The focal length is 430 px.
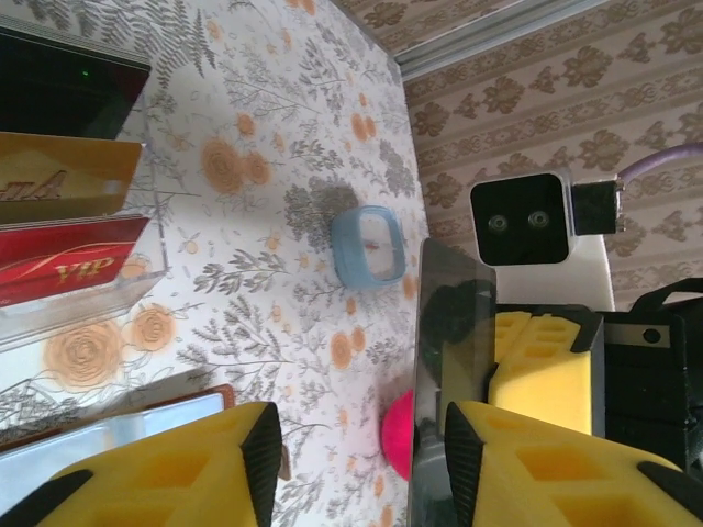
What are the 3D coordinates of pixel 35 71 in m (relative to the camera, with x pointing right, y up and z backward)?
(-0.126, 0.076, -0.167)

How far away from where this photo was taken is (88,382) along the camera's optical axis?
0.23 m

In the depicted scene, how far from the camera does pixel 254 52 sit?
1.327ft

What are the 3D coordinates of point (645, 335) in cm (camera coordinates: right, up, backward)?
(12.1, -3.0, -17.7)

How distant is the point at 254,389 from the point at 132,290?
0.13 meters

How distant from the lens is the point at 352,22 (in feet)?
2.05

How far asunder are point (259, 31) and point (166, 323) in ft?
1.00

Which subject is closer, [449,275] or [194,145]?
[449,275]

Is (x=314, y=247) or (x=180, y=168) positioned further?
(x=314, y=247)

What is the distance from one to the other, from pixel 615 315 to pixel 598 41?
0.69 metres

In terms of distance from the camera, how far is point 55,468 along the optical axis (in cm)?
20.0

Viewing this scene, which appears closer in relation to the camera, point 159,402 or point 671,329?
point 671,329

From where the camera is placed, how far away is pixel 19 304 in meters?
0.20

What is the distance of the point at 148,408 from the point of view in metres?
0.24

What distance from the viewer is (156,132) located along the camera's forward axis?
29.3cm

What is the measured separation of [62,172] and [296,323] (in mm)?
237

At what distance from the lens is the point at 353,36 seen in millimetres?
617
